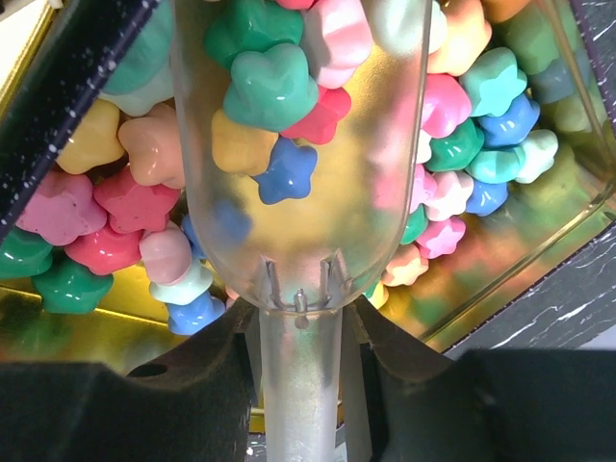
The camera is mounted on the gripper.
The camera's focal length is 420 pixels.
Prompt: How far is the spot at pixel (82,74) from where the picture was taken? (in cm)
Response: approx. 6.2cm

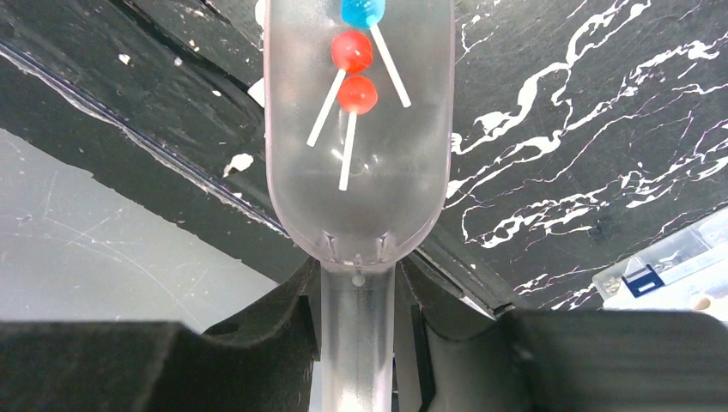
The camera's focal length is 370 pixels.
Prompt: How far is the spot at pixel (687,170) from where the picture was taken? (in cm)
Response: approx. 29.5cm

